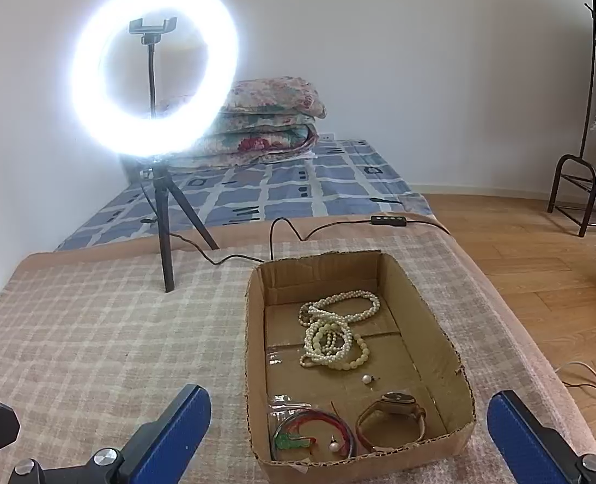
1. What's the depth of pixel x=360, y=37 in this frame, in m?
1.428 meters.
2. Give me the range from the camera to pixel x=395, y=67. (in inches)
58.7 inches.
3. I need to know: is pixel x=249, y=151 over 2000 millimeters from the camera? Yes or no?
No.
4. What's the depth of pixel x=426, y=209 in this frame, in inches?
29.6 inches.
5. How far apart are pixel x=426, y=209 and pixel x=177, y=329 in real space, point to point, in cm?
60.4 centimeters.
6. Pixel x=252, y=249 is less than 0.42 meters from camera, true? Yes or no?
No.
